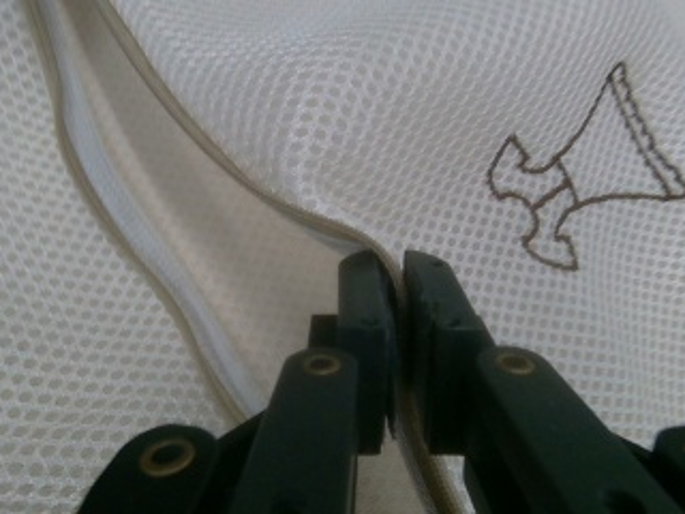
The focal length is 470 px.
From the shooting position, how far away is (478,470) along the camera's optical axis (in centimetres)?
7.0

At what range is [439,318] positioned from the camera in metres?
0.08

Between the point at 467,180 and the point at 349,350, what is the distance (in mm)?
105

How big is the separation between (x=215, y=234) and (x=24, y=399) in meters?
0.06

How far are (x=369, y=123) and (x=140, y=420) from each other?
0.356ft

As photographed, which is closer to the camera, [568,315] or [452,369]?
[452,369]

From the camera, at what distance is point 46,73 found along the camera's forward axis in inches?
5.46

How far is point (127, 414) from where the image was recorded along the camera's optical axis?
10.4 cm

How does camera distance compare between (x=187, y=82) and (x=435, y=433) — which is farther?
(x=187, y=82)

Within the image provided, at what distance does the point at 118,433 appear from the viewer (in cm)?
10.2

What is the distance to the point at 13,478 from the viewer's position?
0.318 ft

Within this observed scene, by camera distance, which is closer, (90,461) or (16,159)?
(90,461)

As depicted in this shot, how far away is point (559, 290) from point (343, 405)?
126 millimetres

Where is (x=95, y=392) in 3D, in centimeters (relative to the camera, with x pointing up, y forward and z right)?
(-3.1, 10.6, -5.6)

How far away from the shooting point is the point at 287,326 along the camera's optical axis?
0.12 metres

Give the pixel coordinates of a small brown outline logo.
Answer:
[583, 178]

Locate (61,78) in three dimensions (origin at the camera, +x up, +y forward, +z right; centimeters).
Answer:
(5.4, 14.0, -8.5)

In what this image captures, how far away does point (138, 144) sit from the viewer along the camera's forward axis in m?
0.14
